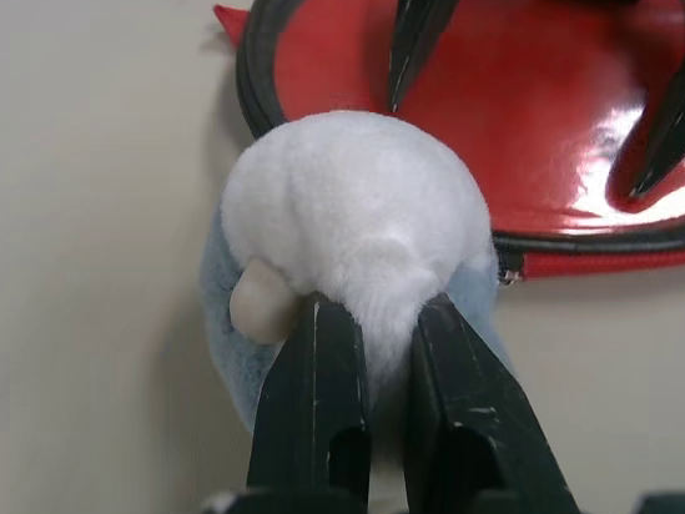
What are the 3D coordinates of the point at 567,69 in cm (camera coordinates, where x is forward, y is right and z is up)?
(17.4, 7.9, 6.6)

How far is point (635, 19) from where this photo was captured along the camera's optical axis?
183 mm

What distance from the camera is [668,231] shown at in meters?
0.143

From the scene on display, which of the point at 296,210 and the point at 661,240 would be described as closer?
the point at 296,210

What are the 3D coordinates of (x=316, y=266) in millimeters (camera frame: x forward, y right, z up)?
(85, -5, -2)

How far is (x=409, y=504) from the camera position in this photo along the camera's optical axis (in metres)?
0.074

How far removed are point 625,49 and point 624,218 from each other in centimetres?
7.4

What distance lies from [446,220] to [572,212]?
0.244ft

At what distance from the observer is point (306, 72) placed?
0.600 ft

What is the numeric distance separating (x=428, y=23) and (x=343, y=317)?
0.121 meters

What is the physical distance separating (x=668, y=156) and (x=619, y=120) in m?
0.028

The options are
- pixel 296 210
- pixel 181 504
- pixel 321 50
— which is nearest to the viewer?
pixel 296 210

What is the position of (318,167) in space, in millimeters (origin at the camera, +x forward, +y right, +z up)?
(90, -5, 16)

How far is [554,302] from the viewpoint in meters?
0.141

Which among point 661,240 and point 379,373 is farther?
point 661,240

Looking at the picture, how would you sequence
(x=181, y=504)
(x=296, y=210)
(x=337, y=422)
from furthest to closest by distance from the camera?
(x=181, y=504)
(x=296, y=210)
(x=337, y=422)

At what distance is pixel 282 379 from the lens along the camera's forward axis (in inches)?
2.70

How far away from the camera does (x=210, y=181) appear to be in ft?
0.591

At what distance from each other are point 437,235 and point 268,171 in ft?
0.112

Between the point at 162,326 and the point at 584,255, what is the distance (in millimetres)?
128

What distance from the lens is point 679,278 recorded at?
0.139m

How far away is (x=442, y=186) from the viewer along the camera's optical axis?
3.65 inches

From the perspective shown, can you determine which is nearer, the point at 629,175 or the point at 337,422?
the point at 337,422
